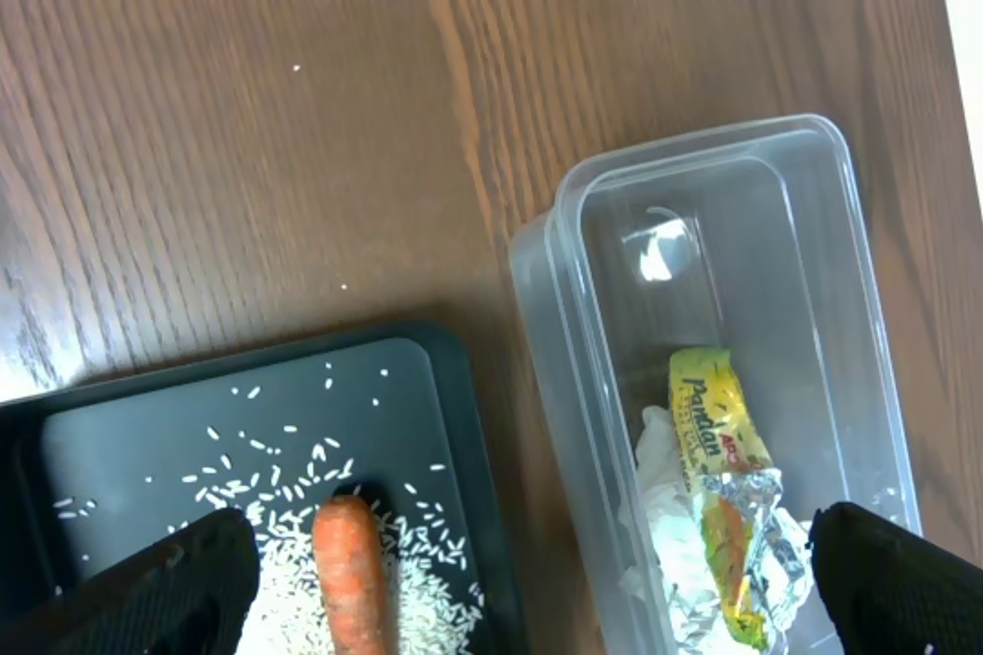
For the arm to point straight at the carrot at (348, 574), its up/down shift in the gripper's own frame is 0.131 m down.
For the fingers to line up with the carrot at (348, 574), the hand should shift 0.076 m to the left.
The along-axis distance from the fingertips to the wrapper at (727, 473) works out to 0.161 m.
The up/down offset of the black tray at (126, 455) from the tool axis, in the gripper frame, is 0.084 m down.
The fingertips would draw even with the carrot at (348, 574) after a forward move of 0.107 m.
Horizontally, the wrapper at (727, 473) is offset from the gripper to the right.
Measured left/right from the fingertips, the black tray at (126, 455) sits 0.169 m to the left.
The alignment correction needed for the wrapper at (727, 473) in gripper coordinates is 0.099 m to the right and 0.122 m down.
